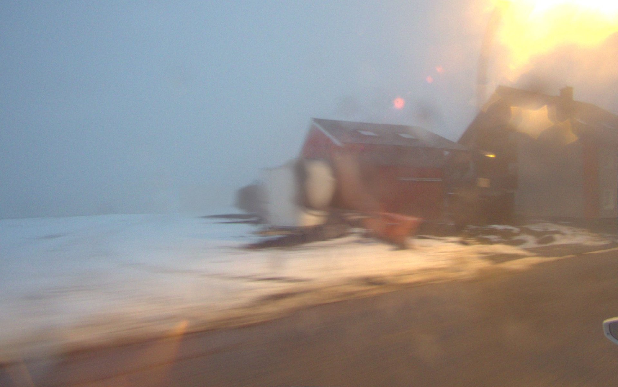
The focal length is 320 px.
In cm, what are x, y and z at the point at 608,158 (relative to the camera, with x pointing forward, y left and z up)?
(2271, -2132, 253)

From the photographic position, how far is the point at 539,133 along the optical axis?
2488cm

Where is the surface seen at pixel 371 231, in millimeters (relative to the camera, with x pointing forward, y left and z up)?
(10432, -1981, -1134)

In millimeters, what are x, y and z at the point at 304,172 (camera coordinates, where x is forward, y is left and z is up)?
(9635, 221, 682)

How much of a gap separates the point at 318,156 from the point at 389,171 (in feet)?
15.6

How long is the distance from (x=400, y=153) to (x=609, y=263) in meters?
14.3

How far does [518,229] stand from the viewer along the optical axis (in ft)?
47.7

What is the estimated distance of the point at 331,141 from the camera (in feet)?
65.1

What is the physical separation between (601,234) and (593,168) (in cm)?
1282

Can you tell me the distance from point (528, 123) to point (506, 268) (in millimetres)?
24363

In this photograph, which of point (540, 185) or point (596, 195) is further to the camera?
point (540, 185)

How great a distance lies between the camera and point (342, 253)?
7928 millimetres

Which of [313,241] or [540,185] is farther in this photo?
[540,185]

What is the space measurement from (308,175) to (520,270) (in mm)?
5878

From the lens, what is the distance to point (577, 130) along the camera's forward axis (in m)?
21.9

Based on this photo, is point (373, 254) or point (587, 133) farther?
point (587, 133)

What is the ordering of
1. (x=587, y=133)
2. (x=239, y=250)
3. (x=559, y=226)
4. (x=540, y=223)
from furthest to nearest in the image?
(x=587, y=133)
(x=540, y=223)
(x=559, y=226)
(x=239, y=250)

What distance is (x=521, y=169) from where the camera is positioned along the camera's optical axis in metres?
26.1

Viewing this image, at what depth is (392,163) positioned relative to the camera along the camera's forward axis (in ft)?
68.3

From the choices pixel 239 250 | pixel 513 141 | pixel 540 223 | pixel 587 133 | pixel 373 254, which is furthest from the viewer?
pixel 513 141

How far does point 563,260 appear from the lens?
7.69m

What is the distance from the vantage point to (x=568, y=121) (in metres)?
22.7

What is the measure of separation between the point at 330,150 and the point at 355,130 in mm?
2551
